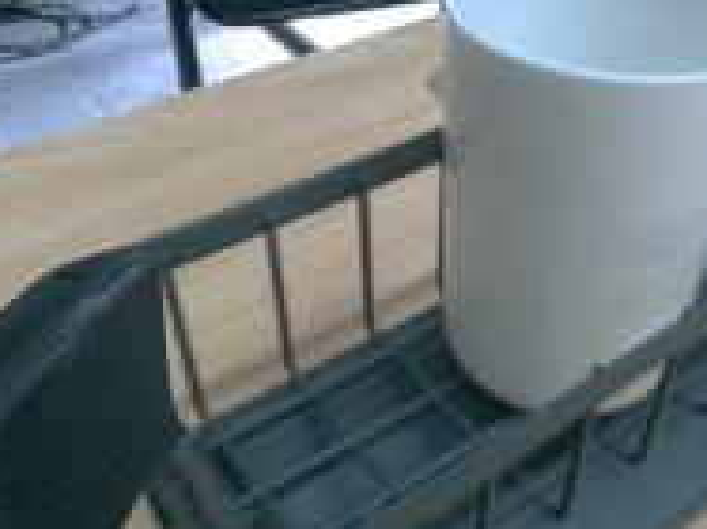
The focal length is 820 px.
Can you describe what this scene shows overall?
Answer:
A plain white cup stands in a dark wire basket on a light wood-grain surface. A black object reaches in from the left edge, next to the basket. In the background there are dark legs or bars, some cables and a pale floor.
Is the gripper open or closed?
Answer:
It's unclear from this view.
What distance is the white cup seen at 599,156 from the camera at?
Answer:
It's 0.155 m away.
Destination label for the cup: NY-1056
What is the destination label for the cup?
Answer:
The destination label for the cup is NY-1056.
